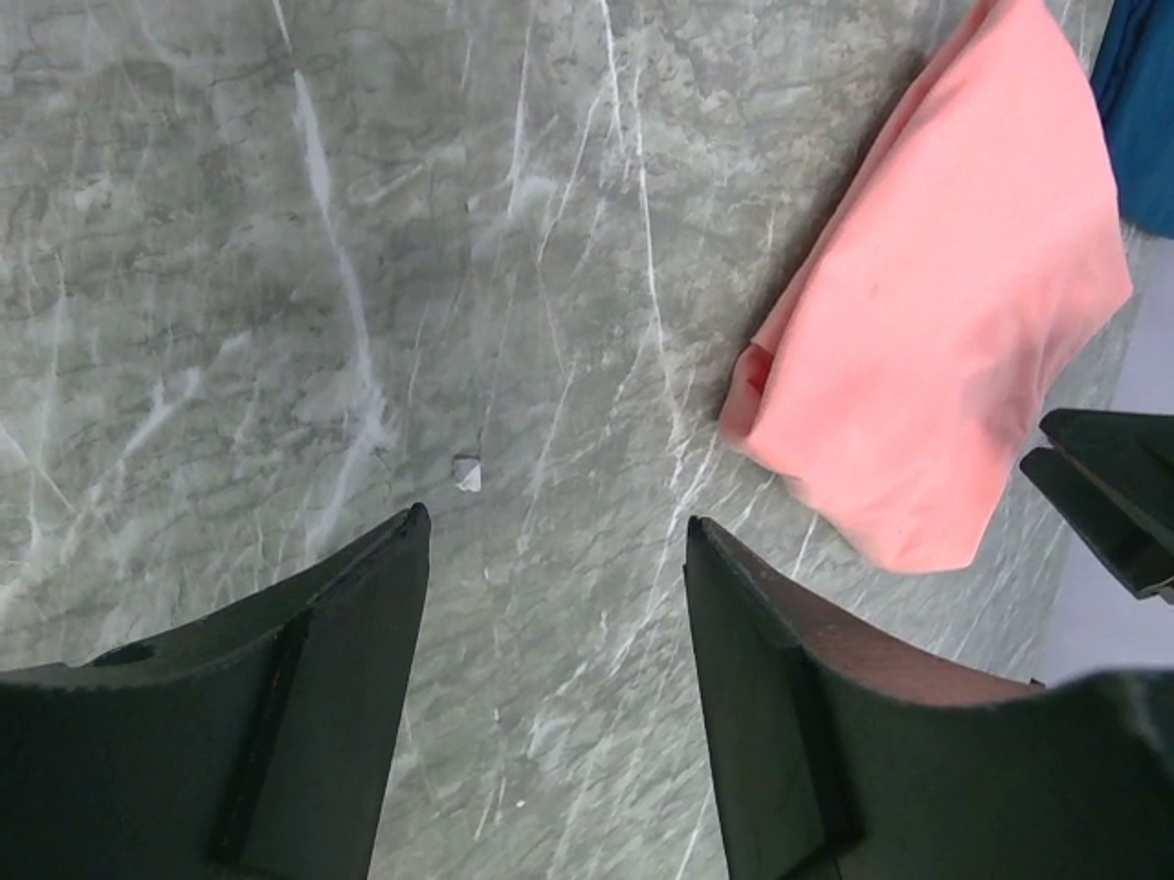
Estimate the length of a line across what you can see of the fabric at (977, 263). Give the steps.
Physical size ≈ 21.5 cm
Opposite edges: (822, 512), (1088, 86)
Apparent size = √((1088 − 822)² + (512 − 86)²) = 502 px
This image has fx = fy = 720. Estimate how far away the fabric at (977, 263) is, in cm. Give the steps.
Depth = focal length × physical size / apparent size = 720 × 21.5 / 502 = 30.8 cm
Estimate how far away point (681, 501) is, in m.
0.311
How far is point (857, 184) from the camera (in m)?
0.286
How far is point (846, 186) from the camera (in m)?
0.310
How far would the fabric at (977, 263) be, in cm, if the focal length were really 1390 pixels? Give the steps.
Depth = focal length × physical size / apparent size = 1390 × 21.5 / 502 = 59.5 cm
